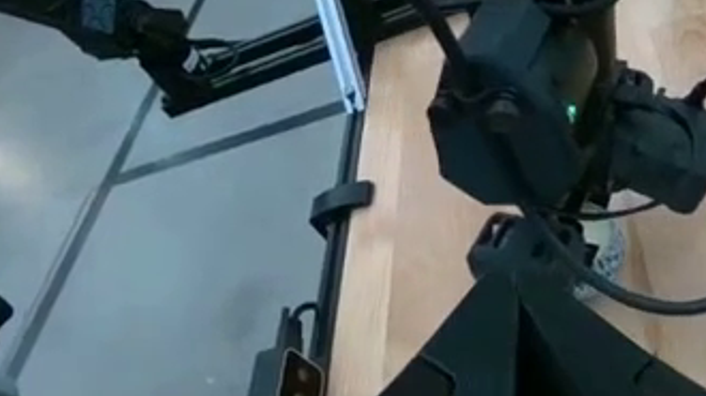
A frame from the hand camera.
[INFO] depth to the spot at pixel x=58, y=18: 76.9 cm
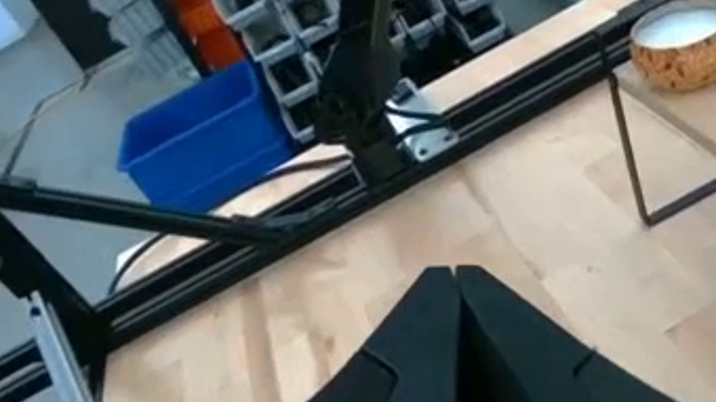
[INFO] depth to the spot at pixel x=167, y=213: 68.3 cm
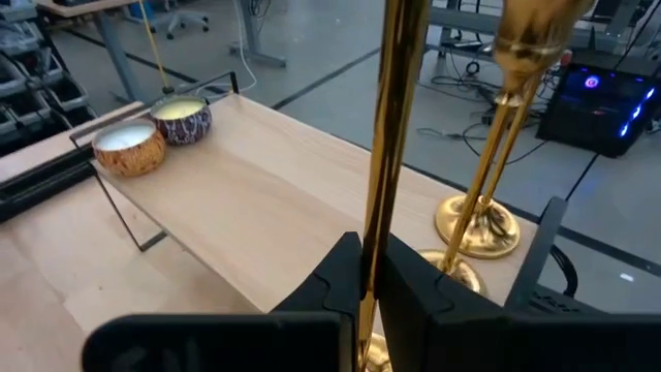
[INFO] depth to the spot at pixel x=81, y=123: 192.8 cm
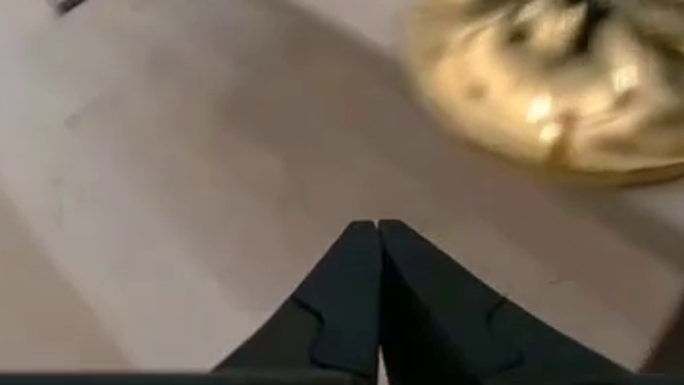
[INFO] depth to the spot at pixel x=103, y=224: 30.2 cm
